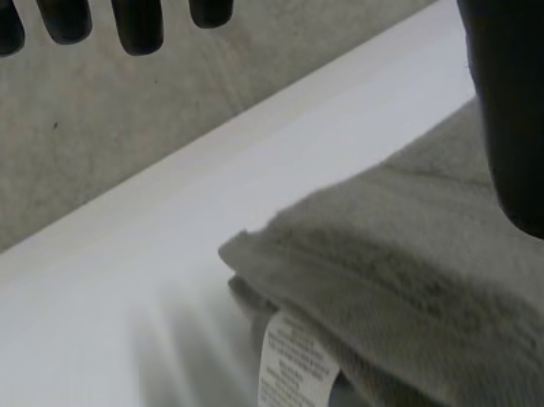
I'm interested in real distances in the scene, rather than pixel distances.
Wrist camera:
Distance between the spot at pixel (93, 339) and the spot at pixel (224, 309) please
Answer:
0.090 meters
Tell me which of the spot at pixel (304, 136) and the spot at pixel (176, 364) sits nearer to the lens.
Answer:
the spot at pixel (176, 364)
The spot at pixel (93, 339) and the spot at pixel (113, 45): which is further from the camera?
Answer:
the spot at pixel (113, 45)
